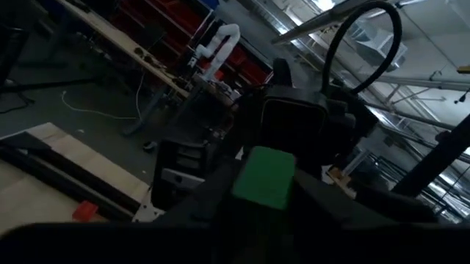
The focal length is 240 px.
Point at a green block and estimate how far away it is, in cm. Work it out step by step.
Position in the image: (261, 186)
Edges: (242, 171), (291, 183)
Size in pixels = sqrt((291 - 242)^2 + (183 - 171)^2) = 50 px
Physical size ≈ 1.8 cm
Depth = focal length * physical size / size in pixels = 240 * 1.8 / 50 = 8.6 cm
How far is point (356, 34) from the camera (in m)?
3.528
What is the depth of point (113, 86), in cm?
344.7
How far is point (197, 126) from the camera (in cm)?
323.2
